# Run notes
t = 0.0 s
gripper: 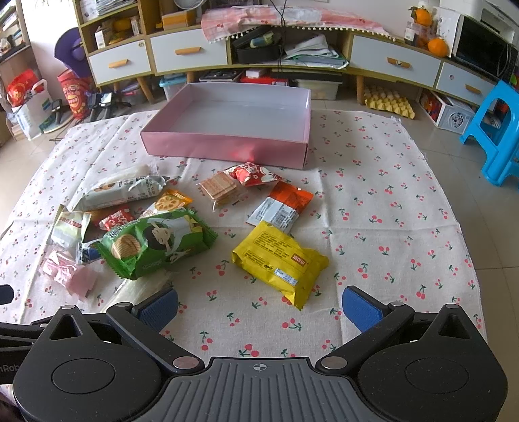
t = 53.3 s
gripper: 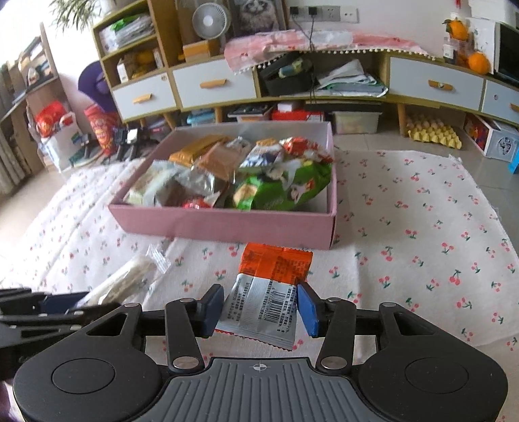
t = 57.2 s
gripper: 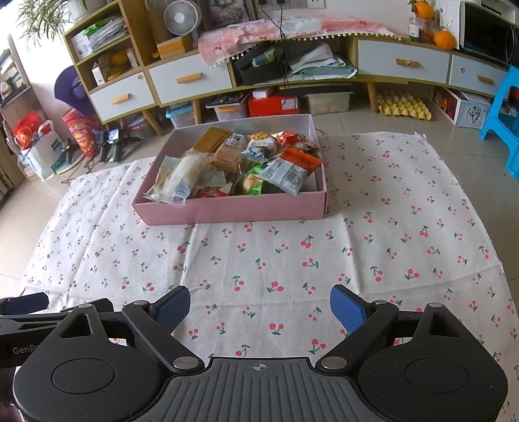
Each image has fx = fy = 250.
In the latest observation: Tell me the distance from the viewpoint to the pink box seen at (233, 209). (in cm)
approximately 31 centimetres
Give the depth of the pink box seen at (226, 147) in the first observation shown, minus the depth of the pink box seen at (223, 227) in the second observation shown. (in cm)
10 centimetres
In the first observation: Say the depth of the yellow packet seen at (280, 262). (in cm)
approximately 24 centimetres
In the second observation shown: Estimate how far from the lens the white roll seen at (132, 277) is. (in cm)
approximately 18 centimetres
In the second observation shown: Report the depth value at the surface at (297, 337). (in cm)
approximately 18 centimetres
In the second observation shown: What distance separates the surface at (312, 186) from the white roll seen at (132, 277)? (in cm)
approximately 19 centimetres
